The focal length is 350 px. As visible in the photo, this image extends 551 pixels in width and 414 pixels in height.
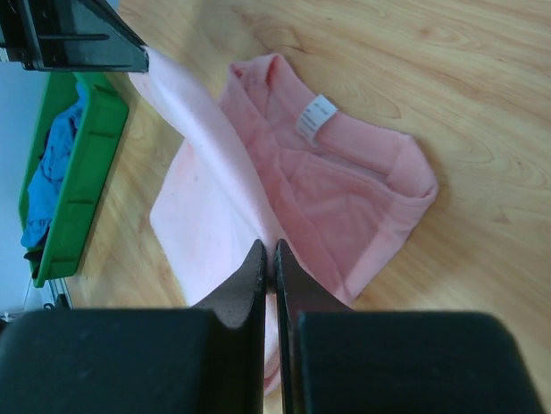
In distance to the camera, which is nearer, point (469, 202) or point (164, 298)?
point (469, 202)

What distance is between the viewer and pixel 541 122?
17.2 cm

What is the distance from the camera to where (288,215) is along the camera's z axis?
269 mm

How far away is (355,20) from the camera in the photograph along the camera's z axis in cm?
25.2

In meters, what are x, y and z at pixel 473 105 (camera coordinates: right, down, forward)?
(0.113, -0.057, 0.194)

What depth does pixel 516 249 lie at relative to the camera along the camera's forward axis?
0.580 feet

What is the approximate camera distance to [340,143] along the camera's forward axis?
9.93 inches

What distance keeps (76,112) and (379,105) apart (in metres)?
0.526

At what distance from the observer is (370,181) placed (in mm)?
228

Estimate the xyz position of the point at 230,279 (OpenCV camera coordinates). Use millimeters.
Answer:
(-13, 21, 101)

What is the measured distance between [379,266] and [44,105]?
0.687 metres

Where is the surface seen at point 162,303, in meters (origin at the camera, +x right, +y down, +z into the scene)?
(-0.135, 0.116, 0.416)

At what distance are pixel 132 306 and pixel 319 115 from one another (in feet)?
1.226

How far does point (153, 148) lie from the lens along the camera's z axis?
46.0 cm

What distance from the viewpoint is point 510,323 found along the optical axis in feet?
0.580

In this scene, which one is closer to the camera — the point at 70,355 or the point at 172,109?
the point at 70,355

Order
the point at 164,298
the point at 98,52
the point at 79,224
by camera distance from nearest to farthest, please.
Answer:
the point at 98,52
the point at 164,298
the point at 79,224

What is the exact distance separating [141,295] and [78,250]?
23.8cm

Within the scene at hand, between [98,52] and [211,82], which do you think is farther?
[211,82]

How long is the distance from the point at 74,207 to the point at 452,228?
1.818 ft

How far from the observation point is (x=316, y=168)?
0.261 meters

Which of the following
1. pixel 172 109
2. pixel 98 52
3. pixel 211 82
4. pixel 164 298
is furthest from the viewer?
pixel 164 298

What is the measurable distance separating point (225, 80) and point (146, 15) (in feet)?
0.819
